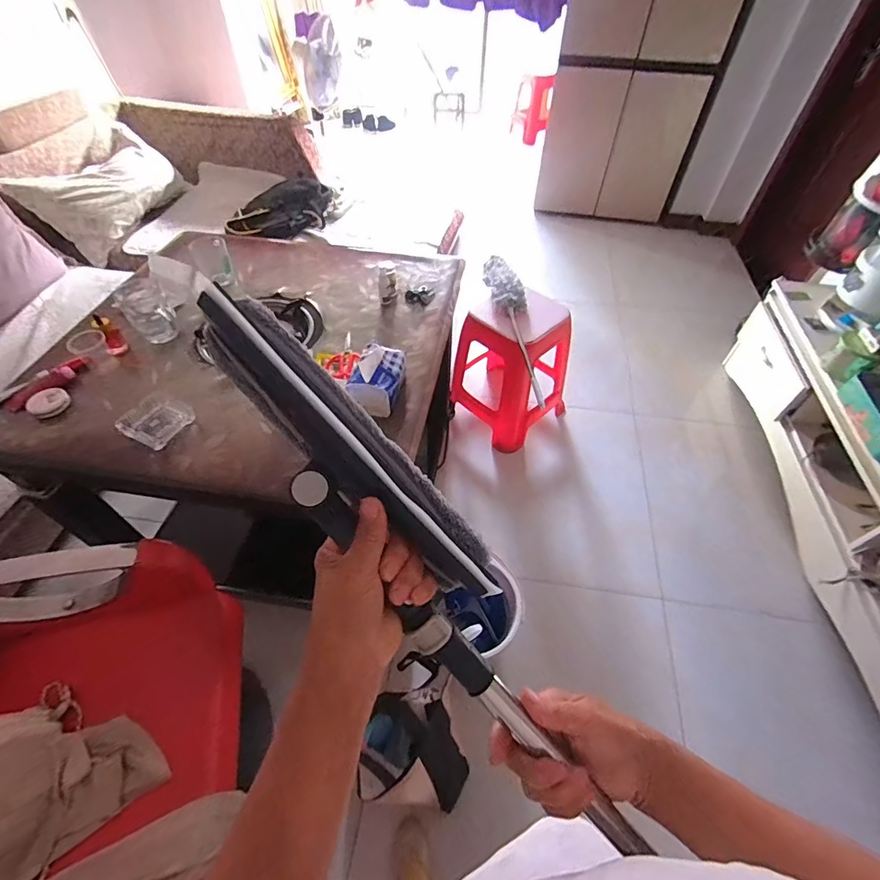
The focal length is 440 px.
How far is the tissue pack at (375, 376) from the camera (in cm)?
90.4
